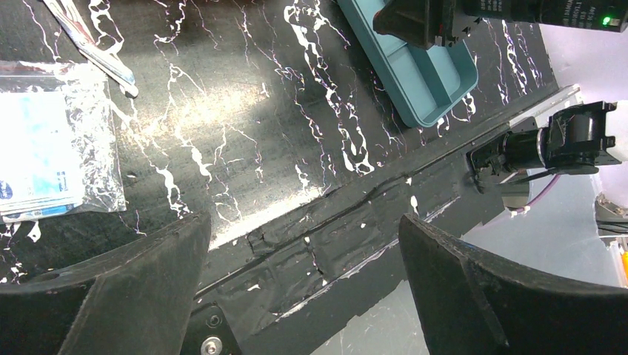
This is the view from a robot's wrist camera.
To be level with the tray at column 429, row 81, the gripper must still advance 12.3 inches.
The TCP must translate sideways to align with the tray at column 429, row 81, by 6.8 inches right.
